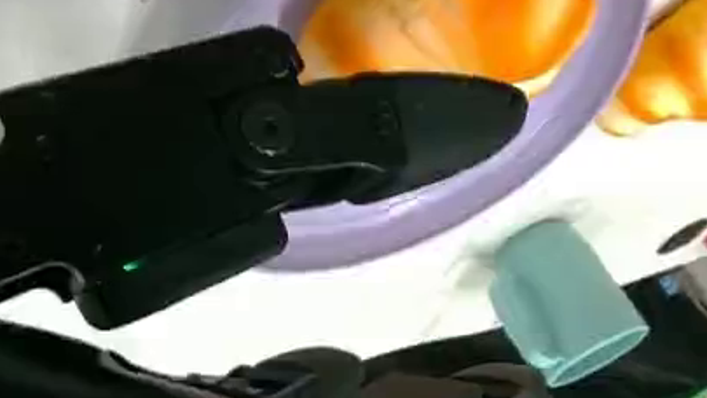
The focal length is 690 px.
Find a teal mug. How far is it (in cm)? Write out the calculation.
Position in the image: (562, 309)
Opposite edges: (512, 238), (603, 366)
Span in pixels = √((603 - 512)² + (366 - 238)²) = 157 px
True span ≈ 10.8 cm
Distance = focal length · true span / span in pixels = 690 · 10.8 / 157 = 47.5 cm
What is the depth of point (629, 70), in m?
0.315
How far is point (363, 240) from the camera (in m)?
0.331
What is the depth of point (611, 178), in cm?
46.6
